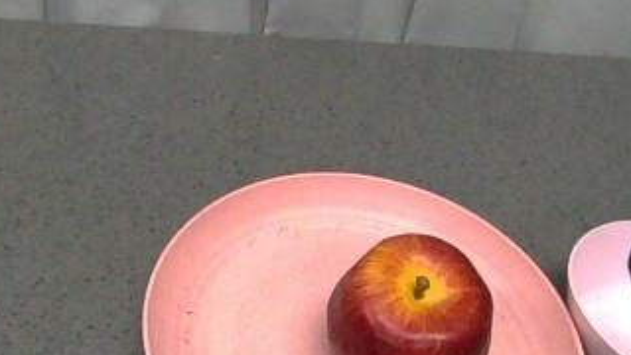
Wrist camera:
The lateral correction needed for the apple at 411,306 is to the right.
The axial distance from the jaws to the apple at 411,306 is 7 inches.
